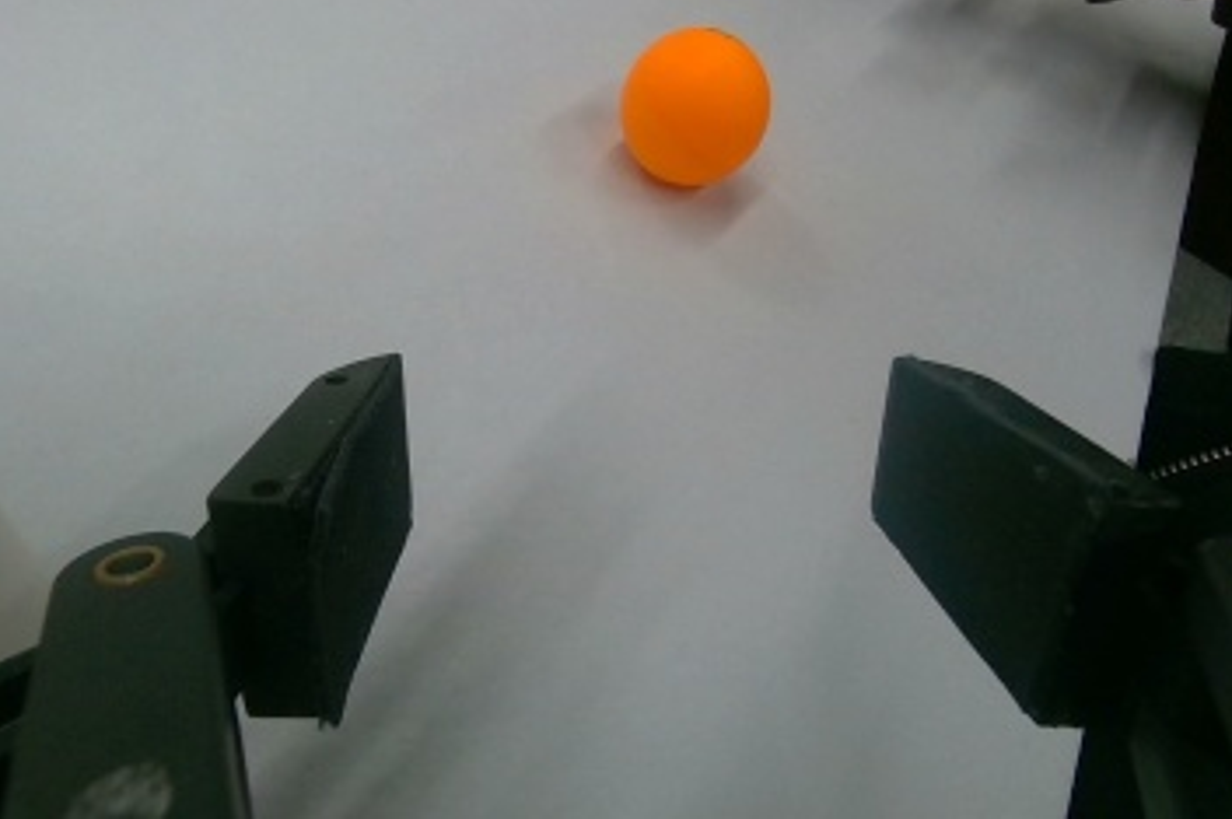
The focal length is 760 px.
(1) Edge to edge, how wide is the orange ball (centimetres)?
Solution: 3.8 centimeters
